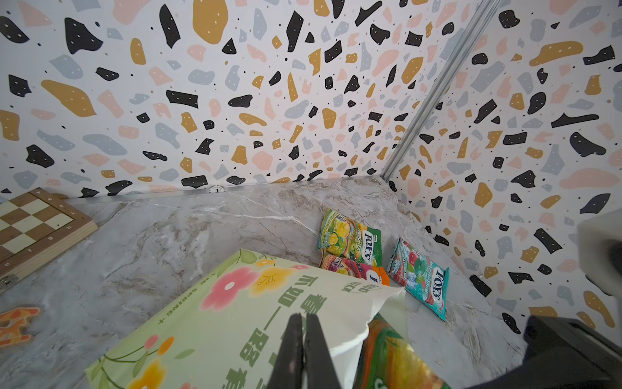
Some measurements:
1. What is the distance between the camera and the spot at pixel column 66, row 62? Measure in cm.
31.0 centimetres
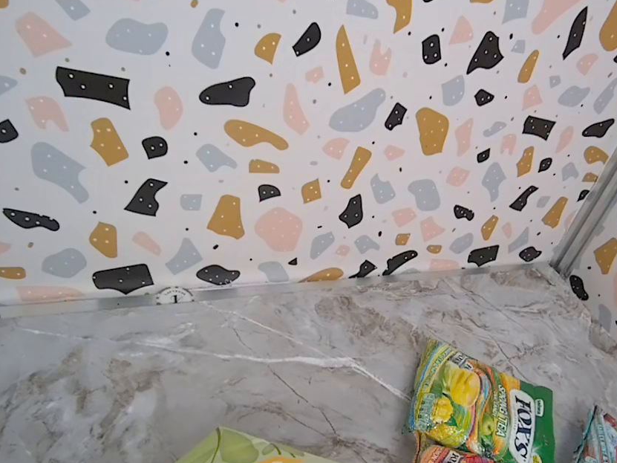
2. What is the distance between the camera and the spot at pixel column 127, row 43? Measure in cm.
44.8 centimetres
